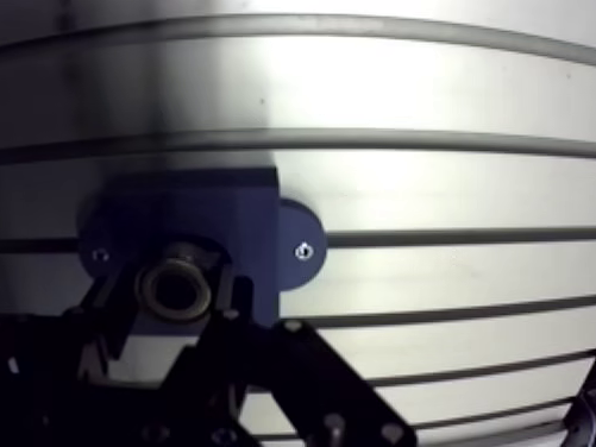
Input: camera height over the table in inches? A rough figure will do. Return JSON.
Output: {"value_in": 8}
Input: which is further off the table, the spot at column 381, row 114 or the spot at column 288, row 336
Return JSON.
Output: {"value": "spot at column 288, row 336"}
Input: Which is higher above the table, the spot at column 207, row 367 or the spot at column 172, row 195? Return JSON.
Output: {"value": "spot at column 207, row 367"}
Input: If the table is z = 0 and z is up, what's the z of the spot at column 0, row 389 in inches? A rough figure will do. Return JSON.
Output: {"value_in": 5}
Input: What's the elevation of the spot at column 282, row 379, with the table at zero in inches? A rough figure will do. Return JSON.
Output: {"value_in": 4}
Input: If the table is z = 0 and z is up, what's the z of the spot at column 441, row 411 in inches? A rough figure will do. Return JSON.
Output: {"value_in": 0}
